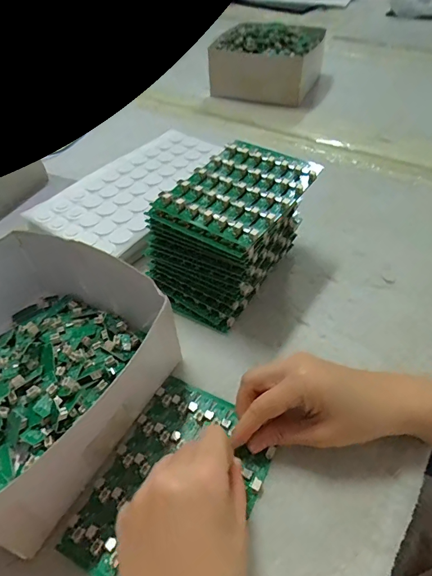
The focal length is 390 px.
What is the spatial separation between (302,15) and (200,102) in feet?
2.092

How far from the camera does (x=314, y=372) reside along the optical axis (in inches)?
11.71

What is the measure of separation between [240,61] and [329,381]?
0.726m

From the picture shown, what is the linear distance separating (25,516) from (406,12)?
156.2 cm

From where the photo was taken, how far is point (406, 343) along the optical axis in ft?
1.333

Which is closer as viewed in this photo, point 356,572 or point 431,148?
point 356,572

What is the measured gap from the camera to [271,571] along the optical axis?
0.898 feet

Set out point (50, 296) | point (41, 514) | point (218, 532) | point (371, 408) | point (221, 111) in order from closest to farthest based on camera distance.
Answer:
1. point (218, 532)
2. point (41, 514)
3. point (371, 408)
4. point (50, 296)
5. point (221, 111)

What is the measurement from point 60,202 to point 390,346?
44.5 cm

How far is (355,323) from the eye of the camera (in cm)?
41.9

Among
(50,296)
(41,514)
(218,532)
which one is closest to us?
(218,532)

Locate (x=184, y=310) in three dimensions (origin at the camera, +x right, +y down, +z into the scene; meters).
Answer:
(-0.034, 0.024, 0.433)

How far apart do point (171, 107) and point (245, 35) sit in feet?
0.666

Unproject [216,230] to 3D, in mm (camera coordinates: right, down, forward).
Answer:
(1, -53, 362)

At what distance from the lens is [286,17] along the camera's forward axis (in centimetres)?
122.6

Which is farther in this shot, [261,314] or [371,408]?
[261,314]

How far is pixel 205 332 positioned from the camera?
418 millimetres

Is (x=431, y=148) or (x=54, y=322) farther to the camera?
(x=431, y=148)

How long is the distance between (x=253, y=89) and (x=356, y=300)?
1.864ft

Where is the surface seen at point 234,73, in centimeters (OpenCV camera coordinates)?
(3.8, -44.0, 80.9)

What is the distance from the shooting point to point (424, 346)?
1.326ft

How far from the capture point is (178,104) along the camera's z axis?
824 millimetres

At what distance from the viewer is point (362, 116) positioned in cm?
71.3
